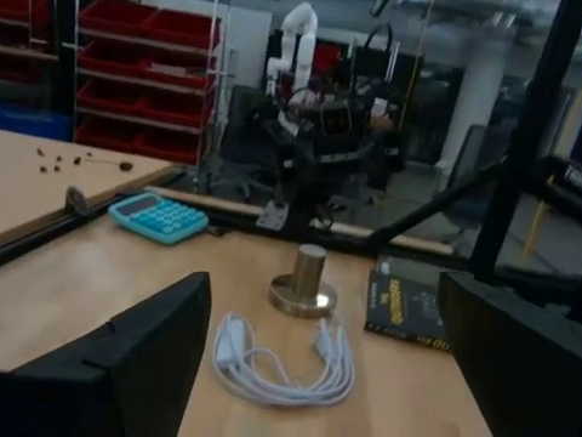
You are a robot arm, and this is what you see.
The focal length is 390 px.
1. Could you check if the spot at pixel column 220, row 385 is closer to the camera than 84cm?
yes
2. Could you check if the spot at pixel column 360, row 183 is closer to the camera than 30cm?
no
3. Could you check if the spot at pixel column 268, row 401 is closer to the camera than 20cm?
no
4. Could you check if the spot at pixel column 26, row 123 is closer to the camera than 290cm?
yes
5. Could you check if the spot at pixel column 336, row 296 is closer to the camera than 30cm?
no
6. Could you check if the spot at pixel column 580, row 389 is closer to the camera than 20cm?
yes
